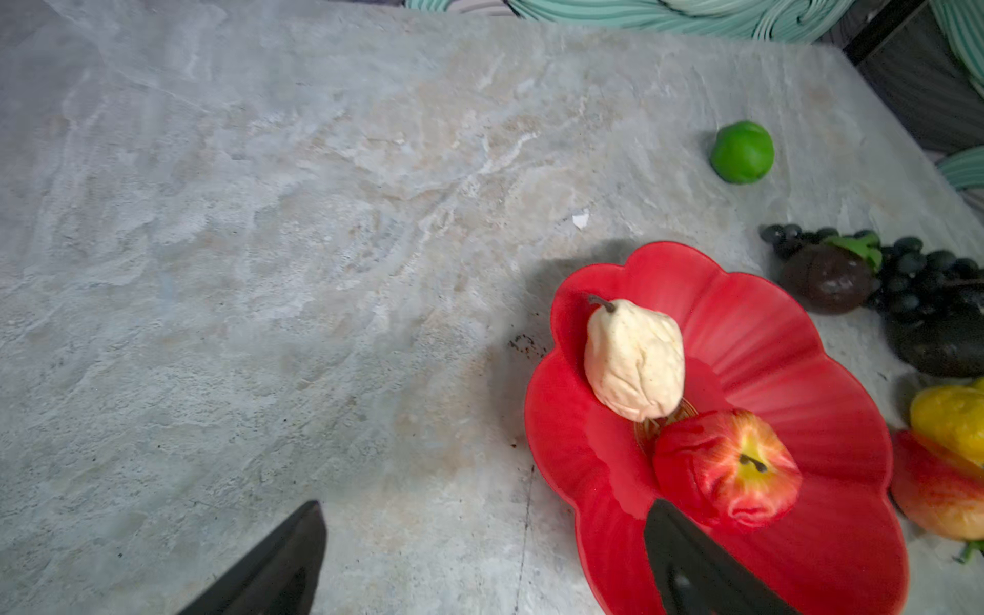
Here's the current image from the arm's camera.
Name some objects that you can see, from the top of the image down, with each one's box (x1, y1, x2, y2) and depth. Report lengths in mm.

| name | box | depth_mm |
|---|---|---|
| green lime | [710, 120, 774, 184] | 362 |
| red flower-shaped bowl | [525, 242, 908, 615] | 282 |
| cream-colored fruit | [584, 299, 685, 422] | 212 |
| red apple | [652, 409, 803, 532] | 194 |

